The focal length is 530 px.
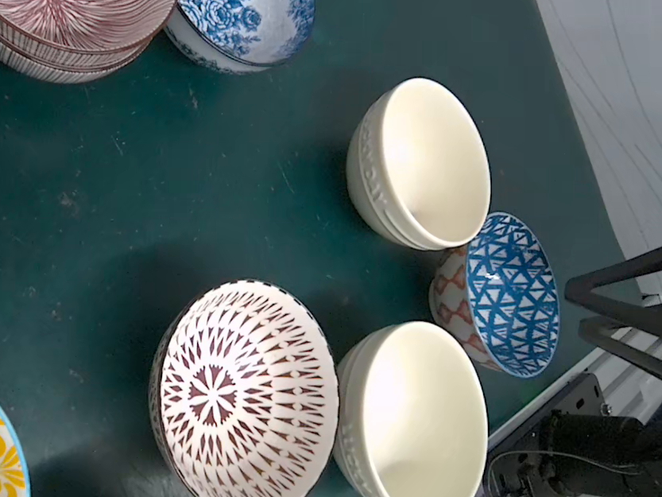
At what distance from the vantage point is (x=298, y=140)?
40.4 centimetres

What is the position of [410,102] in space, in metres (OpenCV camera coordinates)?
(0.050, -0.095, 0.409)

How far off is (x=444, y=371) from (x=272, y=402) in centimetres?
12.6

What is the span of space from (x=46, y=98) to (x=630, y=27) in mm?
652

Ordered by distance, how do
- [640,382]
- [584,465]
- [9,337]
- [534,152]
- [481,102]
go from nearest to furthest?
[9,337] < [584,465] < [481,102] < [534,152] < [640,382]

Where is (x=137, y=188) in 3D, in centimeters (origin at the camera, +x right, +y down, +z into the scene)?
(-11.6, -3.5, 30.4)

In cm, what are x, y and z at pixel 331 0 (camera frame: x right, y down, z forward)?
(-0.5, -18.8, 45.9)

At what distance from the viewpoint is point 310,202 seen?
0.401m

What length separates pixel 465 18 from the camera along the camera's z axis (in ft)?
1.950

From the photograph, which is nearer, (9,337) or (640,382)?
(9,337)

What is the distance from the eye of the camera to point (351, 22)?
18.56 inches

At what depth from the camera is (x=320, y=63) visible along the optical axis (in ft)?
1.434

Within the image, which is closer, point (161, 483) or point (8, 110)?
point (8, 110)

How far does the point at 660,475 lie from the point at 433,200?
0.235 meters

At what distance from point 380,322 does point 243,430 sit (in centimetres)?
15.5

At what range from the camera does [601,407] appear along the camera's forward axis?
0.596 metres

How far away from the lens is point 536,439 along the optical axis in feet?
1.701

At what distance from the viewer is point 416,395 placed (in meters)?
0.389

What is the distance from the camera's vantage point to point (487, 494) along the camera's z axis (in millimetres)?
467

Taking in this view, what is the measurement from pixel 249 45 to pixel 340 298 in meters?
0.176

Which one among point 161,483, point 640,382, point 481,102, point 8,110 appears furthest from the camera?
point 640,382

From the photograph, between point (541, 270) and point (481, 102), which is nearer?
point (541, 270)
